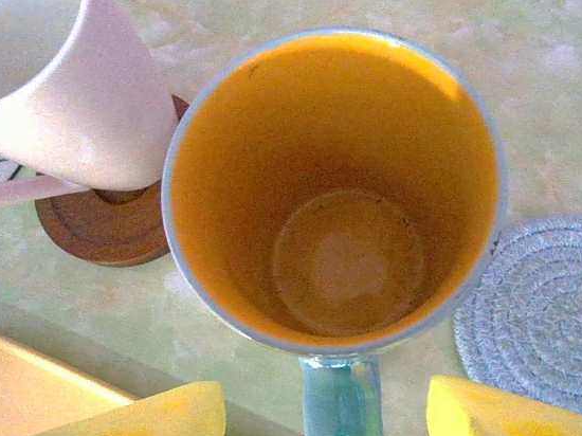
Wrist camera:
Operator: Test: the yellow cup seen at <351, 114> width greater than 30 mm?
Robot: Yes.
Operator: Camera-to-blue handle seen at <342, 392> range? (in millimetres)
Robot: 97 mm.
Operator: Which is farther from the spot the photo was taken from, the yellow cup seen at <351, 114> or the grey woven coaster seen at <553, 328>?
Robot: The grey woven coaster.
